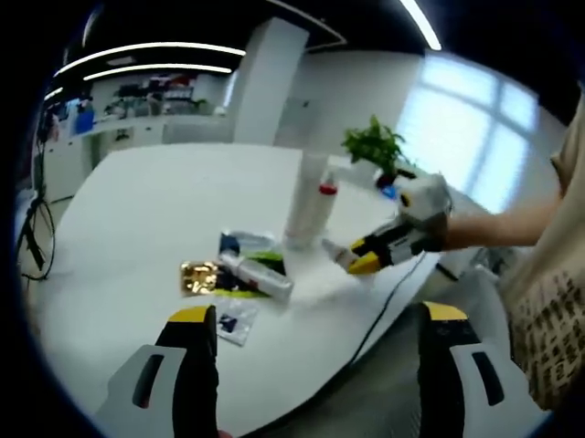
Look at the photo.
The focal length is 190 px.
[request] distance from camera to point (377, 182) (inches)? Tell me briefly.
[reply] The estimated depth of point (377, 182) from the camera is 42.4 in.
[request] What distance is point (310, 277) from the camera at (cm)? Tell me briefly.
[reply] The range from the camera to point (310, 277) is 33.2 cm.
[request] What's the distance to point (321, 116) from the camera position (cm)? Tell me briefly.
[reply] Measured from the camera, point (321, 116) is 275.7 cm away.
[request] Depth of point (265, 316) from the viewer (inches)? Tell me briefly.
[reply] From where the picture was taken, point (265, 316) is about 9.5 in away.
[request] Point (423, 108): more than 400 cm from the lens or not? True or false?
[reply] false
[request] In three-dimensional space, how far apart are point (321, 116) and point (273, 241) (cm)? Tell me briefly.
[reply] The segment joining point (321, 116) and point (273, 241) has a length of 296.0 cm.
